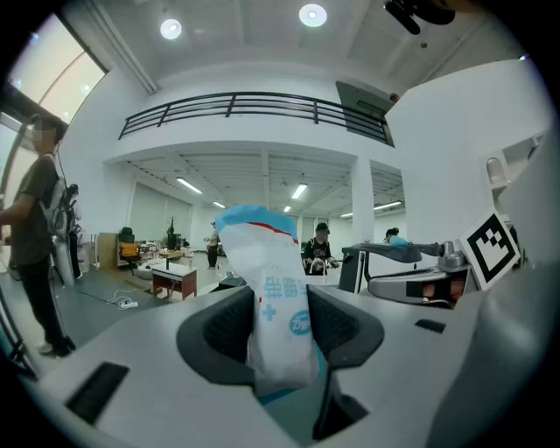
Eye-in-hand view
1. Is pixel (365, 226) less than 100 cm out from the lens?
No.
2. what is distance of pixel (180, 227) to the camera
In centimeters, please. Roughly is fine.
563 cm.
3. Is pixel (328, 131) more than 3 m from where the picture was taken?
No.
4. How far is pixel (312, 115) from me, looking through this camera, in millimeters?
2154 mm.
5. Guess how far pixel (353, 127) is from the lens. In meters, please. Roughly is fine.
2.23 m.
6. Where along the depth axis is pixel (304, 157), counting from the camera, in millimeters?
2622 mm.
